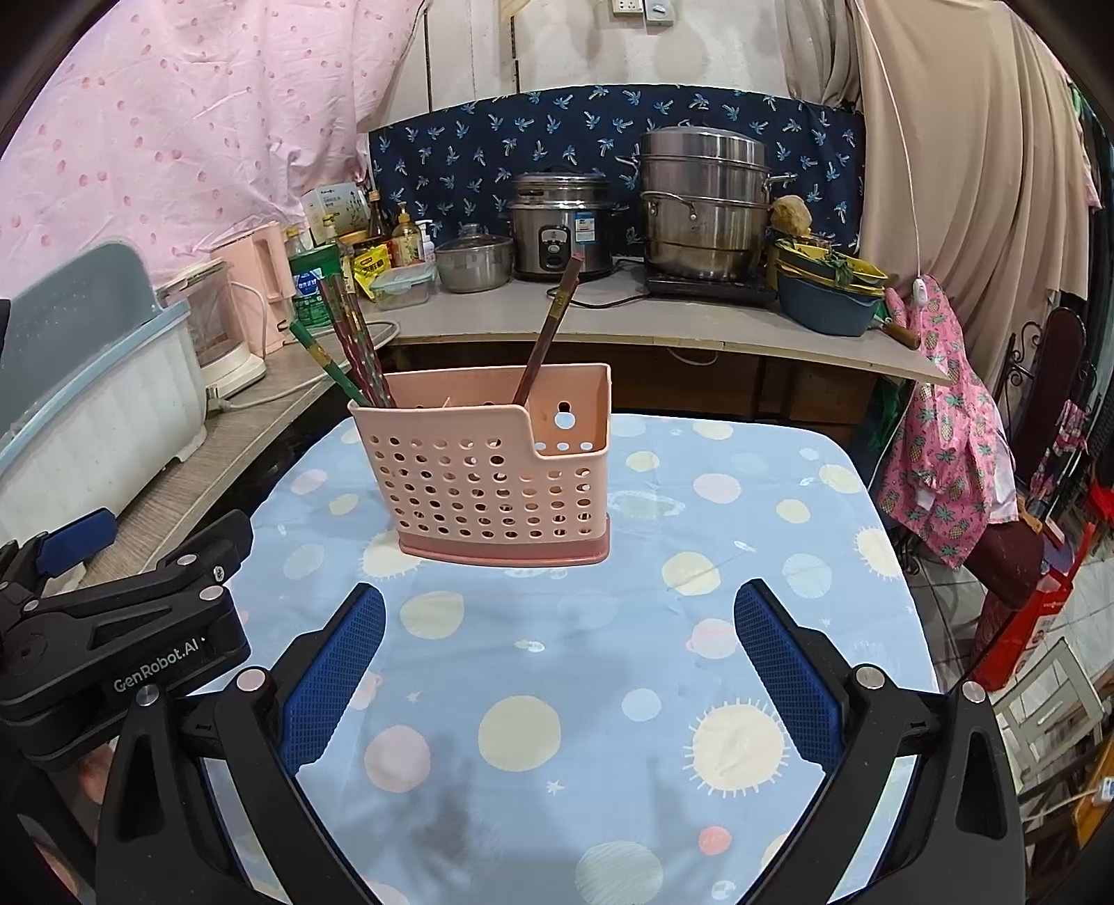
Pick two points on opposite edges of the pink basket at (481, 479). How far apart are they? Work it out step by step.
Real size ≈ 15.9 cm
Opposite edges: (479, 367), (484, 565)
Size in the image = √((484 − 479)² + (565 − 367)²) = 198 px
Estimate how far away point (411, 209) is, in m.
1.120
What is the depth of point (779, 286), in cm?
74.1
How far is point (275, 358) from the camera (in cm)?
63.8
